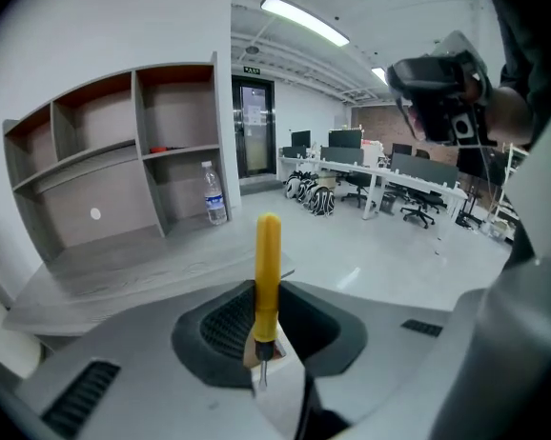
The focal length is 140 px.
Input: Please compare the spot at (x=227, y=267) and the spot at (x=266, y=183) and say which is nearer to the camera.
Output: spot at (x=227, y=267)
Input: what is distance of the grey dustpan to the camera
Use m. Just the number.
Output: no grey dustpan visible
Input: Check which of the spot at (x=196, y=122) and the spot at (x=316, y=131) is farther from the camera.
Output: spot at (x=316, y=131)
